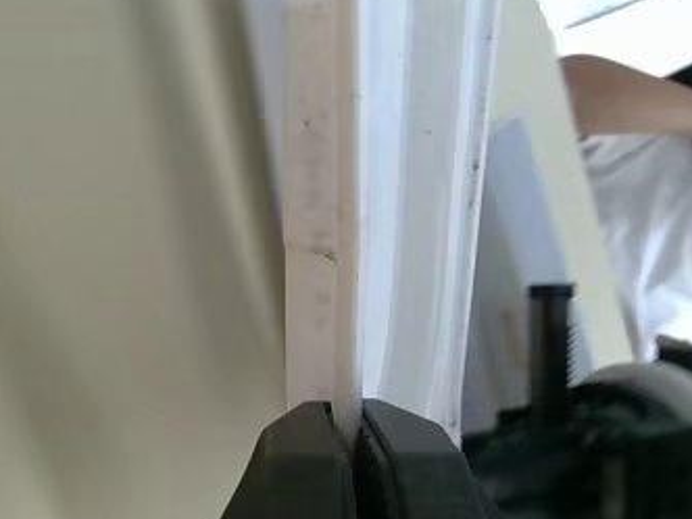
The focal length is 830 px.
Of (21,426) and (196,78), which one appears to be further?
(196,78)

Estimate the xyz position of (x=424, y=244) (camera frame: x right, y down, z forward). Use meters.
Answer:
(0.012, -0.002, 0.126)

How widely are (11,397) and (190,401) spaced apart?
0.05 metres

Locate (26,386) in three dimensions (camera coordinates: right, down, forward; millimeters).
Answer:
(-59, 23, 145)

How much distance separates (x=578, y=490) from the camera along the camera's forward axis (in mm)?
242

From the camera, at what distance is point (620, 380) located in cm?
26.3

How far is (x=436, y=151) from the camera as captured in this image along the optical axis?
0.406ft

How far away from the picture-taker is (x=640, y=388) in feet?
0.84

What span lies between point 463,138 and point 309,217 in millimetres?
39

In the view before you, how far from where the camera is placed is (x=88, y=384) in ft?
0.52

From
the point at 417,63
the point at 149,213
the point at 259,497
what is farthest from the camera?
the point at 149,213

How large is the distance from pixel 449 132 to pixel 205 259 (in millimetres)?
97

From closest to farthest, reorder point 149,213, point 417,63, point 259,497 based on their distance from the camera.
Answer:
point 259,497
point 417,63
point 149,213

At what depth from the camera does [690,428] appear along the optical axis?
0.773ft

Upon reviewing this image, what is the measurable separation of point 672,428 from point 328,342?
6.92 inches

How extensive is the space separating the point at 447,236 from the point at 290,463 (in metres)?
0.06

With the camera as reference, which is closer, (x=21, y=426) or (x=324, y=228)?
(x=324, y=228)

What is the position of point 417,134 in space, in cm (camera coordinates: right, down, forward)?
(1.0, -1.8, 12.2)

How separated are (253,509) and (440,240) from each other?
0.214ft

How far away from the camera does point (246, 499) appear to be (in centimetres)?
7.3

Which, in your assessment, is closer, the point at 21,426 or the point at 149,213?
the point at 21,426

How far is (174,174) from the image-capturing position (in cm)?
20.2

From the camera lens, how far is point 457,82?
0.12 metres
